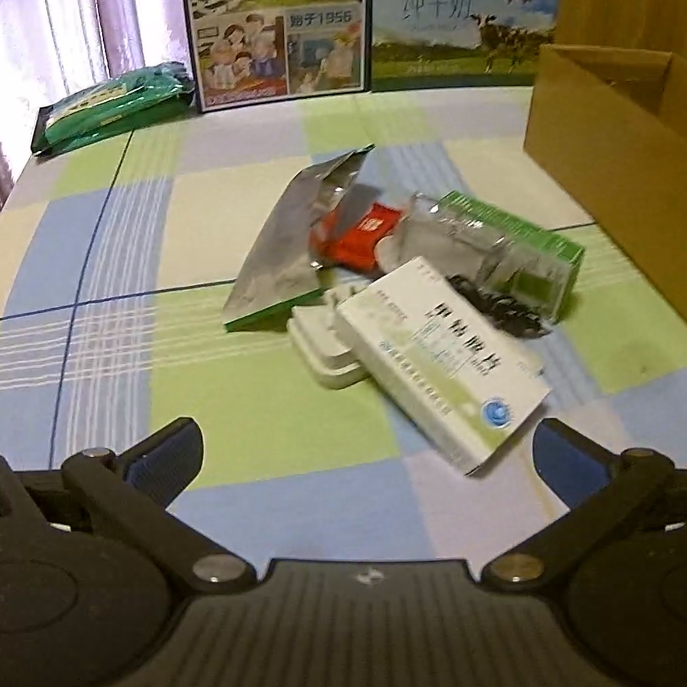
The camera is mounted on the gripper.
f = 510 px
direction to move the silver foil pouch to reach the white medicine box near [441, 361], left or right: right
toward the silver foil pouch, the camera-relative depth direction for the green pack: closer
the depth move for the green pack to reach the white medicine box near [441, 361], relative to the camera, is closer
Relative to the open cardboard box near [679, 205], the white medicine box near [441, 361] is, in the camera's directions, 19.7 cm left, 10.7 cm down and 5.2 cm back.
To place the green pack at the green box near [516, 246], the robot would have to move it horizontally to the right in the image.
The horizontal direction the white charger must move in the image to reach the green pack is left.
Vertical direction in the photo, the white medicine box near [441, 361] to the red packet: up.
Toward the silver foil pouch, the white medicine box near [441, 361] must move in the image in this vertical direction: up.
